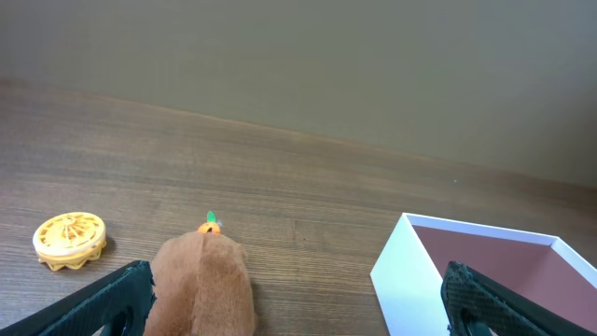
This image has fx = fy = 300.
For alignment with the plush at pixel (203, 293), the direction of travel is left.
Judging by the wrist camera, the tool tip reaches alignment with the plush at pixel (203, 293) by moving down.
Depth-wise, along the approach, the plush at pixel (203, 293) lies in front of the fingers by 2.5in.
